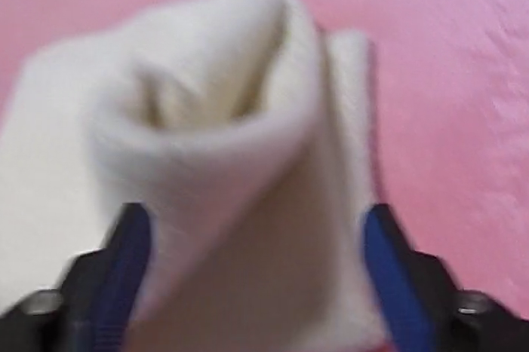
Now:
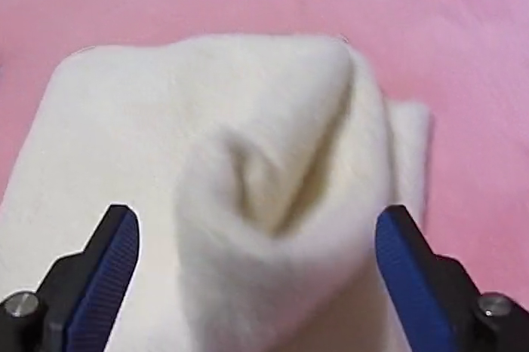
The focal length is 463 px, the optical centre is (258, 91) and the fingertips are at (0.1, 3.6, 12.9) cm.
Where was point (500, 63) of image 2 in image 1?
out of view
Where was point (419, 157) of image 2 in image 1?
[362, 81]
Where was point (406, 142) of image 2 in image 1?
[345, 67]
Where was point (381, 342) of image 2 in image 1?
[337, 263]
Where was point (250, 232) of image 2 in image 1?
[151, 136]
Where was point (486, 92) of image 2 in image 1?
[424, 9]
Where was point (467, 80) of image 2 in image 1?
[405, 2]
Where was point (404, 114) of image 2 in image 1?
[342, 43]
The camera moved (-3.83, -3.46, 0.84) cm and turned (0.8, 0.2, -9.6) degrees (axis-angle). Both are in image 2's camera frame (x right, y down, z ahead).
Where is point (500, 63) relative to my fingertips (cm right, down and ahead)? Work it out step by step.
Match in image 1: out of view, so can't triangulate
Depth by eye: about 31.6 cm
Right of the camera: about 18.3 cm
Down from the camera: about -2.1 cm
From the fingertips = (right, down, depth) - fingertips = (18.3, -2.1, 31.6) - (0.1, 3.6, 12.9) = (18.2, -5.7, 18.7) cm
Is that point where the fingertips would close? no
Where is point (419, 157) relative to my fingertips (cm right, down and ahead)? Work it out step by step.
Match in image 1: (362, 81)
Lens distortion: too large to triangulate
Depth by eye: about 27.5 cm
Right of the camera: about 10.1 cm
Down from the camera: about 4.2 cm
From the fingertips = (right, down, depth) - fingertips = (10.1, 4.2, 27.5) - (0.1, 3.6, 12.9) = (10.0, 0.6, 14.6) cm
Is that point where the fingertips would close? no
